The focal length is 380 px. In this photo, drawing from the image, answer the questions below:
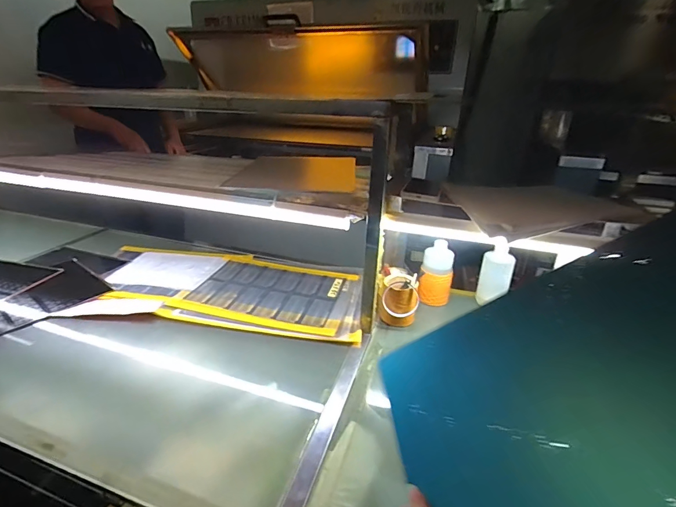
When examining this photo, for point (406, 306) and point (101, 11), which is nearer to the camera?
point (406, 306)

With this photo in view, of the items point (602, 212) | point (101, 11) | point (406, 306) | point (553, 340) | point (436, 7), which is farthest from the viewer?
point (436, 7)

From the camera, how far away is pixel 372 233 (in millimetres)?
780

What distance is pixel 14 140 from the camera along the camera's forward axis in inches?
56.89

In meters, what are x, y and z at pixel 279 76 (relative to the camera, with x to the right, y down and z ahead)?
(-0.341, -1.022, 2.187)

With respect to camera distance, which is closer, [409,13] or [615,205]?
[615,205]

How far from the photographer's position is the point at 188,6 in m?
2.156

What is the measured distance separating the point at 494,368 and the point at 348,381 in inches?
10.53

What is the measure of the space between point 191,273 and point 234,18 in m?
1.703

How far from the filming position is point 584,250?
0.802 meters

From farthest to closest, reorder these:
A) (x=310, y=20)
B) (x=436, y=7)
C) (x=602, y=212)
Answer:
(x=310, y=20), (x=436, y=7), (x=602, y=212)

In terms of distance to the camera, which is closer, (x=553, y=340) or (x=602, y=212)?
(x=553, y=340)

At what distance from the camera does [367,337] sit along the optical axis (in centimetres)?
88.3

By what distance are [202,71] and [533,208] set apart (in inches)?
76.74

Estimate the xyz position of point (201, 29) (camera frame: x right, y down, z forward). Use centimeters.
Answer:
(-81.1, -131.6, 219.9)

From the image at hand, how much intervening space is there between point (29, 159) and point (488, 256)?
1.337 metres

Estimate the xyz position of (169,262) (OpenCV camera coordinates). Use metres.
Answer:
(-0.512, 0.028, 1.125)

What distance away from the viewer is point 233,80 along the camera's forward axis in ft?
7.581

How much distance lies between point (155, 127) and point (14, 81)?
32.98 inches

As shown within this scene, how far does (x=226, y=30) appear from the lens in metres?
2.141

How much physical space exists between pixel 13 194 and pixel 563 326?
1972mm

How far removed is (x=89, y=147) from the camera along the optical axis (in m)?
1.532

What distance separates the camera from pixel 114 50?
4.771 feet
